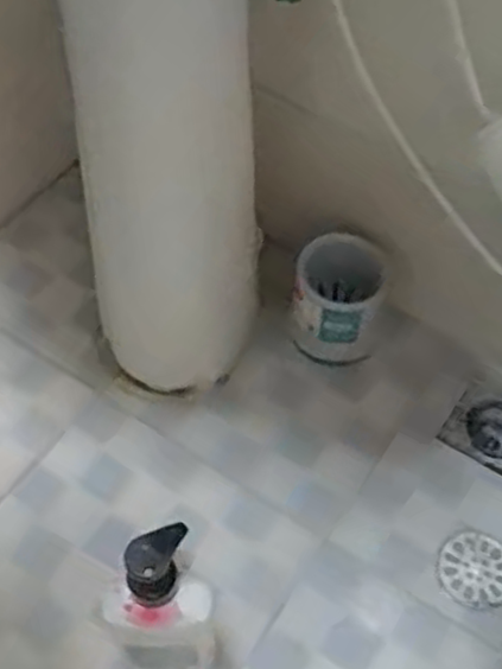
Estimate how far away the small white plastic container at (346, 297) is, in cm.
95.8
